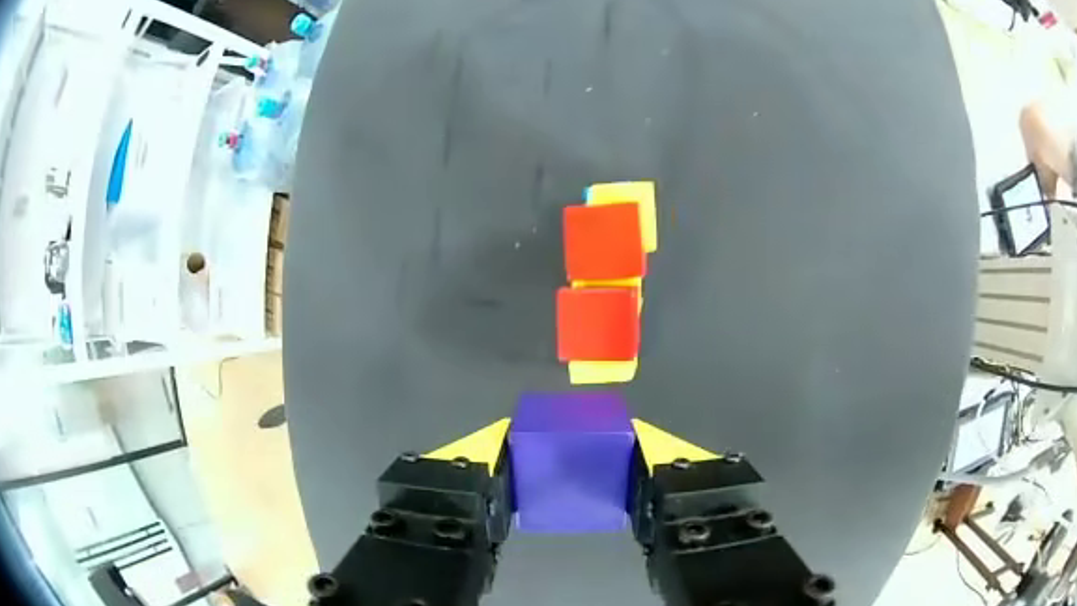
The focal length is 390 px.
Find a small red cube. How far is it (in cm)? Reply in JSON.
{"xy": [595, 315], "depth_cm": 15.4}
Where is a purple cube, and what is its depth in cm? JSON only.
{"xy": [571, 436], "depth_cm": 8.7}
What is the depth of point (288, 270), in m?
0.35
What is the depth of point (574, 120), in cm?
27.8
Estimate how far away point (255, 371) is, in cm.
145.2
